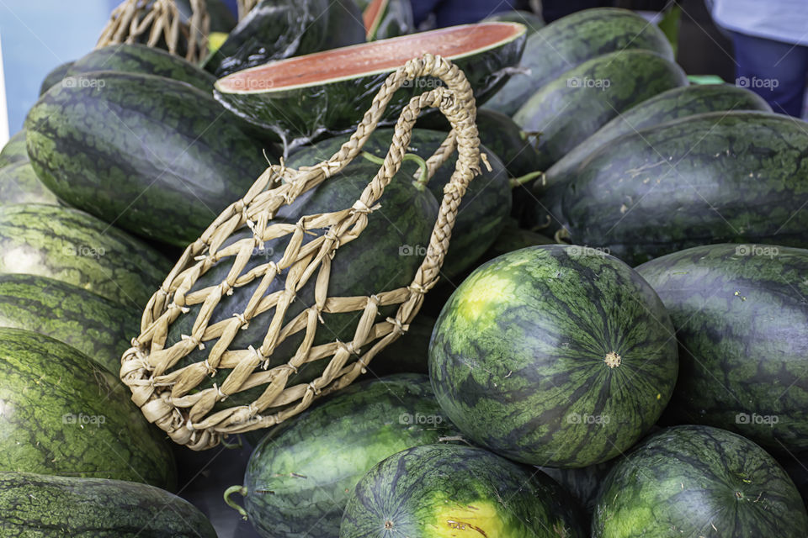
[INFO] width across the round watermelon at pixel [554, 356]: 20.4 cm.
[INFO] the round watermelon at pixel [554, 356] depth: 80.8 cm.
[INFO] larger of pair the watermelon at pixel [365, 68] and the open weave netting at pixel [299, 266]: The open weave netting.
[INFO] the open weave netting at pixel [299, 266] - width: 19.5 cm.
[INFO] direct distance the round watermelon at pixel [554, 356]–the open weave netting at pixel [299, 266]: 24.5 cm.
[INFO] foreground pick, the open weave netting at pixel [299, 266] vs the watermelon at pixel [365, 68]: The open weave netting.
